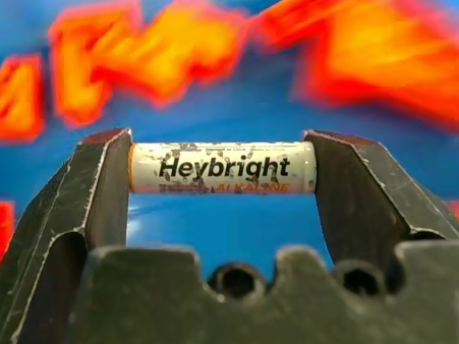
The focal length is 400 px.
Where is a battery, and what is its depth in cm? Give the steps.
Position in the image: (259, 168)
Edge pixels: (129, 169), (315, 167)
Size in pixels = √((315 - 129)² + (169 - 167)²) = 186 px
Physical size ≈ 4.6 cm
Distance = focal length · physical size / size in pixels = 400 · 4.6 / 186 = 9.9 cm
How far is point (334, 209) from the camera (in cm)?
9.2
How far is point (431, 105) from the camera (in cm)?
13.5
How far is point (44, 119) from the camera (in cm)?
15.8
